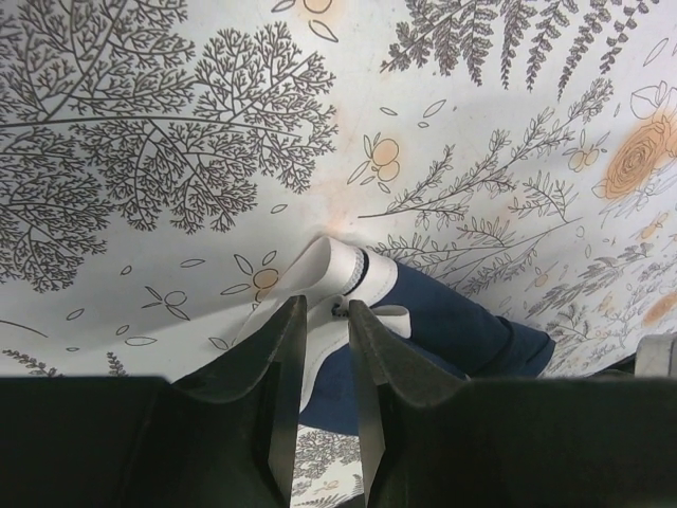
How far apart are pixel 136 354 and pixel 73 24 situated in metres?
0.102

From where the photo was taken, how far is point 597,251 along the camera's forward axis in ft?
0.810

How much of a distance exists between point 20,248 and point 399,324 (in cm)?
12.9

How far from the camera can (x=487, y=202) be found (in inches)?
7.00

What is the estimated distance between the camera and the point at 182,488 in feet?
0.121

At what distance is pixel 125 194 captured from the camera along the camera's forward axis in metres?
0.112

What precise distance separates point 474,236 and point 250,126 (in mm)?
116

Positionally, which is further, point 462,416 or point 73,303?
point 73,303

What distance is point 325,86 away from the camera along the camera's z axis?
11.9cm

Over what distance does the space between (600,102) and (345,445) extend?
0.222m

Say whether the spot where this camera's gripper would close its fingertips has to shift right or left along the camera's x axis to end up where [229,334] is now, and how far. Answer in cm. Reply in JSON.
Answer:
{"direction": "left", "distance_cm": 3.7}

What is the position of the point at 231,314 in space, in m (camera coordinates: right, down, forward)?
(-0.037, 0.021, 0.153)

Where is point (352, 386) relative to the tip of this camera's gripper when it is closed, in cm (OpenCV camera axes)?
(1.1, 3.6, 2.5)

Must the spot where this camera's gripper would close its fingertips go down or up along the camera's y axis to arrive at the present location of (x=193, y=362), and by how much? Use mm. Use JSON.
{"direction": "down", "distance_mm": 22}

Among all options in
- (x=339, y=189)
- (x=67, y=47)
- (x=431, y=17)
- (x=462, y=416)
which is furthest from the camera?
(x=339, y=189)

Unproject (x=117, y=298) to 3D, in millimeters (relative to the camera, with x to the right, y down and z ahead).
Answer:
(-67, 13, 130)

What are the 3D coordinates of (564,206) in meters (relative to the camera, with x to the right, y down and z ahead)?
(0.117, -0.025, 0.205)

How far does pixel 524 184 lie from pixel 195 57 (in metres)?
0.144

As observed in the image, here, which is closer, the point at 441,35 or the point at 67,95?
the point at 67,95

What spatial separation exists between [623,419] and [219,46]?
0.108 m

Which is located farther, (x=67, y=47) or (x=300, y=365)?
(x=300, y=365)

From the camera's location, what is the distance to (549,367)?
324 mm

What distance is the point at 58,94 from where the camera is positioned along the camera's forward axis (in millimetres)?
94

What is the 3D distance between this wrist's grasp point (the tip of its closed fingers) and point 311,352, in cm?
2.1

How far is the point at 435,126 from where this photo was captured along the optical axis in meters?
0.143

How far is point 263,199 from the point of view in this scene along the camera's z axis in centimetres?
13.2

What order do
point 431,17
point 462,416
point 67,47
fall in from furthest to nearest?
point 431,17, point 67,47, point 462,416
